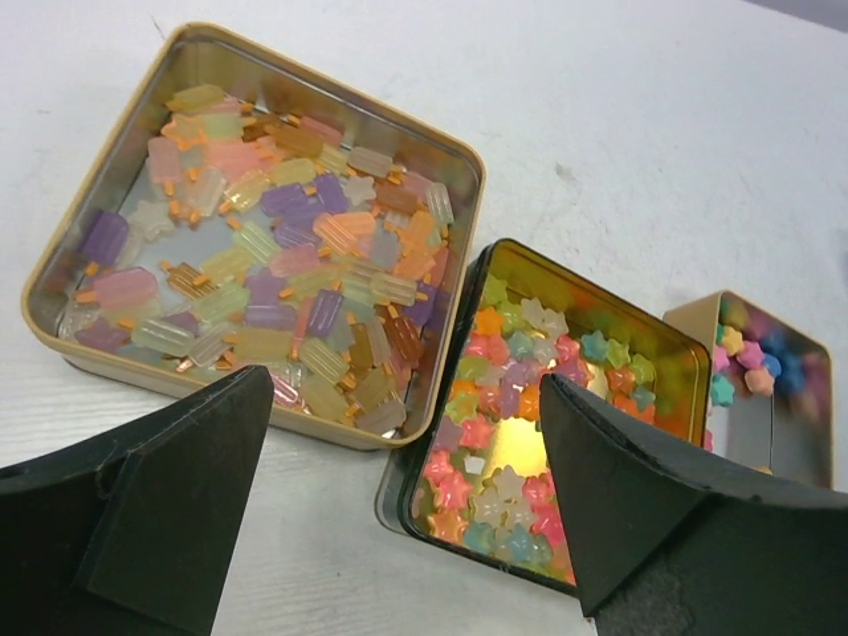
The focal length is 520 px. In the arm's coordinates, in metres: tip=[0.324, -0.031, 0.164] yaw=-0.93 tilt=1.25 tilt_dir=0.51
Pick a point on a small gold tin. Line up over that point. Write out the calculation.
Small gold tin: pixel (202, 53)
Spot straight below the gripper: (321, 436)
Gap right in the picture ≈ -0.086 m
Gap up in the picture ≈ 0.203 m
Picture right, in the arm's axes = (cos(yaw), sin(yaw)) = (cos(-0.93), sin(-0.93)) = (0.598, -0.802)
Picture up, in the arm's axes = (-sin(yaw), cos(yaw)) = (0.802, 0.598)
Move = gap right × picture right + gap up × picture up = -0.086 × (0.598, -0.802) + 0.203 × (0.802, 0.598) = (0.111, 0.190) m
Target = tip + move = (0.324, -0.031) + (0.111, 0.190) = (0.435, 0.159) m
Length of the move = √(0.111² + 0.190²) = 0.220 m
Already lined up (within 0.02 m)? 0.220 ≥ 0.02, so no
